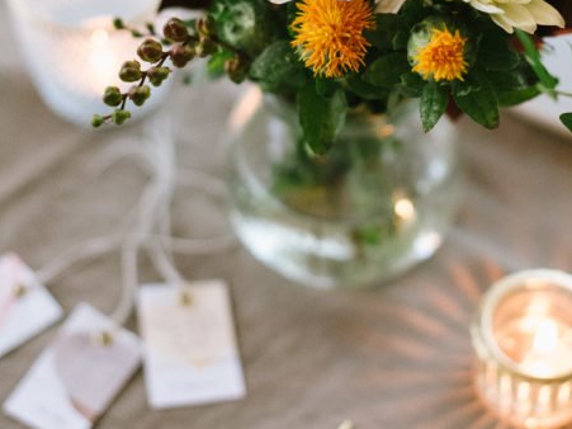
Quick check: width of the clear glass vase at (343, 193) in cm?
10.5 cm
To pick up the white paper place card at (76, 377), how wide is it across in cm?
3.8 cm
